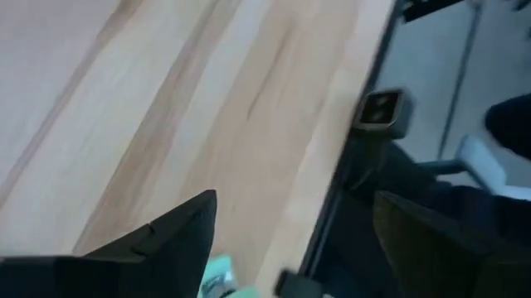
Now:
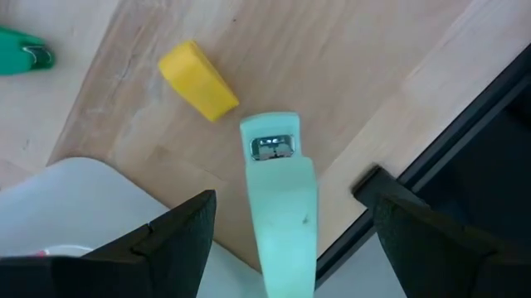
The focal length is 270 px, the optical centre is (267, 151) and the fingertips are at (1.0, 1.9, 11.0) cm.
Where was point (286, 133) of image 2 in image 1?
[221, 273]
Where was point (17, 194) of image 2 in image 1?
out of view
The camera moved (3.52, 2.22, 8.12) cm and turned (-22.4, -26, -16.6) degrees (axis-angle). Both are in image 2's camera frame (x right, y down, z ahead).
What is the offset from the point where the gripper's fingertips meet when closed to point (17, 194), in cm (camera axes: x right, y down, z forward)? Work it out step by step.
Match in image 1: out of view, so can't triangulate
Depth ≈ 13.0 cm
Right of the camera ≈ -12.2 cm
Down from the camera ≈ 2.1 cm
Offset = (right, down, depth) − fingertips = (-12.2, 2.1, 13.0) − (1.0, 1.9, 11.0) = (-13.2, 0.2, 2.0) cm
Between the fingers? no
